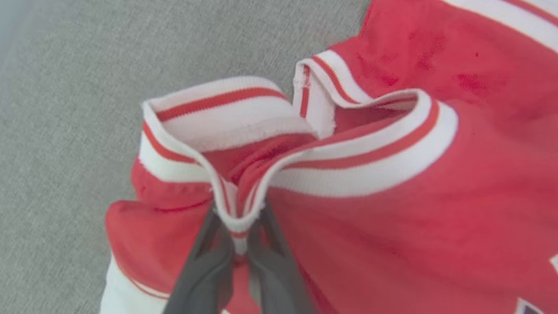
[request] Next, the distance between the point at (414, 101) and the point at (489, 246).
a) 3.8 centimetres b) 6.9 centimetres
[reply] b
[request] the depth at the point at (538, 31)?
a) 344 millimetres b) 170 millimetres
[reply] b
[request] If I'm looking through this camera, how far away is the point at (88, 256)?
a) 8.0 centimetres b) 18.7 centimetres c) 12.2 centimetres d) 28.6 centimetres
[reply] b
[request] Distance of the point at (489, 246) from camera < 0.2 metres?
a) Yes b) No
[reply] a
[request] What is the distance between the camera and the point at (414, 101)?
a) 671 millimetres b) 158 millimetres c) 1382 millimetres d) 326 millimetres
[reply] b
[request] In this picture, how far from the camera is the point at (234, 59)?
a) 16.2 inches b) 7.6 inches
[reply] b
